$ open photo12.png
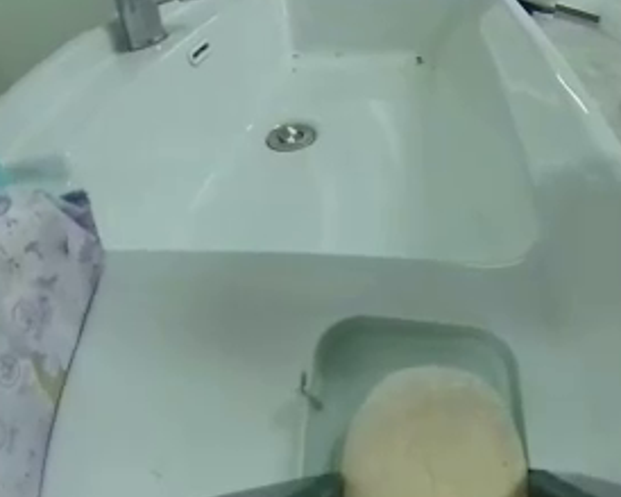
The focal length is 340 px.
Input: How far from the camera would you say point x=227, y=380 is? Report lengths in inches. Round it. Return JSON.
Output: {"answer_in": 5}
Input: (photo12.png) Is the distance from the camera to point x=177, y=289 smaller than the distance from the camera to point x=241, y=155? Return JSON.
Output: {"answer": true}
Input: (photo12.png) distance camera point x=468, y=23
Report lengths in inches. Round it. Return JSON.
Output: {"answer_in": 17}
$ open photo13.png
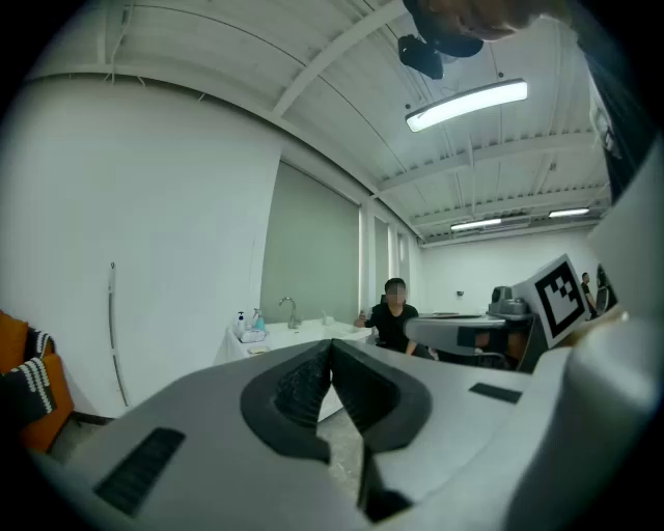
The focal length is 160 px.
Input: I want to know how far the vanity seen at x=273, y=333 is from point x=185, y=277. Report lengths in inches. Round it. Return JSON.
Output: {"answer_in": 28}
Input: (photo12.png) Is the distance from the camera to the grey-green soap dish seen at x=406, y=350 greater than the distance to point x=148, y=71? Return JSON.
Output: {"answer": false}
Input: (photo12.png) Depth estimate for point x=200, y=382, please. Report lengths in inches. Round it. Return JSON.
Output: {"answer_in": 5}
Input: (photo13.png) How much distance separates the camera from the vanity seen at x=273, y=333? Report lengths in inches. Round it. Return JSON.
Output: {"answer_in": 41}
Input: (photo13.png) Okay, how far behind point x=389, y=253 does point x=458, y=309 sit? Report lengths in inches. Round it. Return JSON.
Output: {"answer_in": 20}
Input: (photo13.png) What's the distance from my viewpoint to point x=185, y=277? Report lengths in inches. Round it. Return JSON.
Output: {"answer_in": 31}
